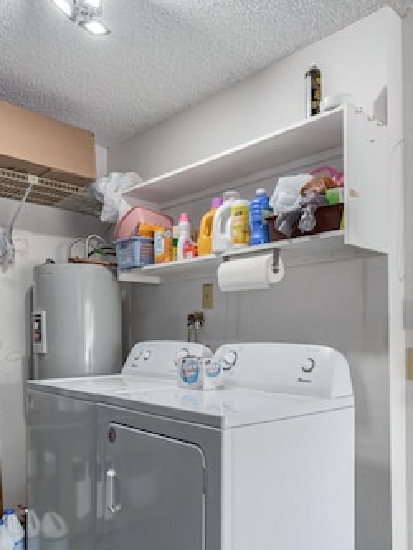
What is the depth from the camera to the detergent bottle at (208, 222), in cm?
217.8
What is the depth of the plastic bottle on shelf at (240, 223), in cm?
199.6
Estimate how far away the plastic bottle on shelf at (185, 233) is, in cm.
228.9
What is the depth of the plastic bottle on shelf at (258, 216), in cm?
191.4
